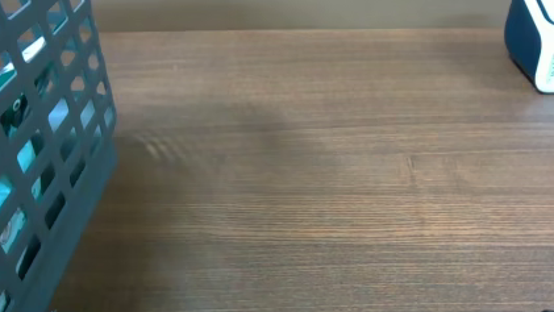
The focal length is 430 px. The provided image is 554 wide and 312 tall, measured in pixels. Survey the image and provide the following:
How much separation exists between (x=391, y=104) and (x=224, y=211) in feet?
0.70

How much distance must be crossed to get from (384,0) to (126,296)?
48.3 centimetres

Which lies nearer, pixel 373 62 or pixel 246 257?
pixel 246 257

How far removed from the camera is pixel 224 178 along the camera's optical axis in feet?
1.20

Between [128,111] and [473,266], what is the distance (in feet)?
1.19

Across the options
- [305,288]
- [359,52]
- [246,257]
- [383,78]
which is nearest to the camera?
[305,288]

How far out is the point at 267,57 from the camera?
0.54 meters

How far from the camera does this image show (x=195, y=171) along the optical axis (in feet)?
1.23

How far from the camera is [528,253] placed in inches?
10.92

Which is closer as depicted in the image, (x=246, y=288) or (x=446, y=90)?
(x=246, y=288)

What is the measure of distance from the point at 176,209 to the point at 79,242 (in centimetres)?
7.2

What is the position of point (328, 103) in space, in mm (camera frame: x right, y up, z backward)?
(54, 54, -447)

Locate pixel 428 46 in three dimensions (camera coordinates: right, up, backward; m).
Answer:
(0.193, 0.139, -0.538)

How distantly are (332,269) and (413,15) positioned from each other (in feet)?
1.40

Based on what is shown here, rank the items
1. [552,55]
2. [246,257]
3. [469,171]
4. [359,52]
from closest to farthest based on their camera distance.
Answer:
1. [246,257]
2. [469,171]
3. [552,55]
4. [359,52]

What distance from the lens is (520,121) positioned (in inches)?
15.70

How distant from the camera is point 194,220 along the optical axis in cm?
33.0

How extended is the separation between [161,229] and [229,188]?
0.206ft

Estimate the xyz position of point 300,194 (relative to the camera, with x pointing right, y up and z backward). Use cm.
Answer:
(2.0, -3.1, -34.3)

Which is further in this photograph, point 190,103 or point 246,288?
point 190,103

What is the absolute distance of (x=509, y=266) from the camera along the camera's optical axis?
0.27 meters

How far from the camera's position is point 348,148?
38.5cm

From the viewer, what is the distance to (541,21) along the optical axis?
0.42 meters
